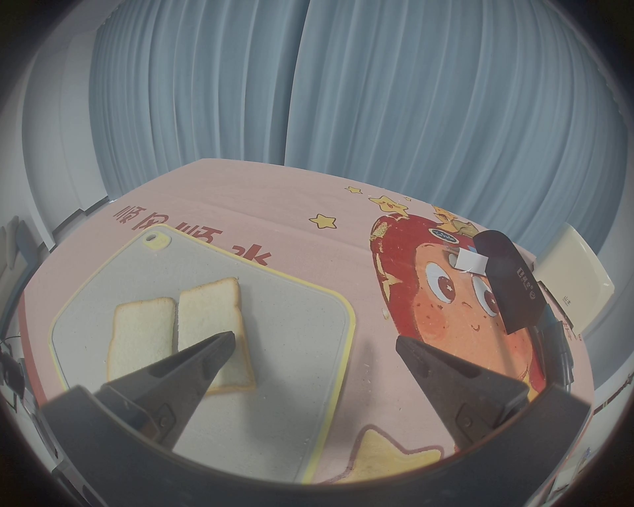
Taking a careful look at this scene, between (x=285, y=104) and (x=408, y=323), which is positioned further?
(x=285, y=104)

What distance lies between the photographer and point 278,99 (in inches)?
25.01

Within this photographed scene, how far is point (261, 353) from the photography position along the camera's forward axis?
0.10m

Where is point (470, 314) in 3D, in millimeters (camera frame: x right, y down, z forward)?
(167, 66, 142)

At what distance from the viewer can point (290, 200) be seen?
0.26 metres

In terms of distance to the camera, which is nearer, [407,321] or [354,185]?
[407,321]

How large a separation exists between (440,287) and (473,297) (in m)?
0.06

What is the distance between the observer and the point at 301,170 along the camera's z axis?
0.40m

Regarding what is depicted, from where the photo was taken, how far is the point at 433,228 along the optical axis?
278mm

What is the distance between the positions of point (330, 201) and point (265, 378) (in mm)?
260

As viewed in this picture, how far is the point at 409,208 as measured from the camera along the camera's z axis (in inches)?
12.67

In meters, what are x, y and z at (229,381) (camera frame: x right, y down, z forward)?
(-0.048, 0.070, 0.074)

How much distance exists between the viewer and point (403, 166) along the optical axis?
0.73 m

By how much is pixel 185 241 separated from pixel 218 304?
0.334ft

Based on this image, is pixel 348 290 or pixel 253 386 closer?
pixel 253 386

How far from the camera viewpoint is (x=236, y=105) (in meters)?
0.69

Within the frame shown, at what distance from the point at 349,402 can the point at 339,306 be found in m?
0.07
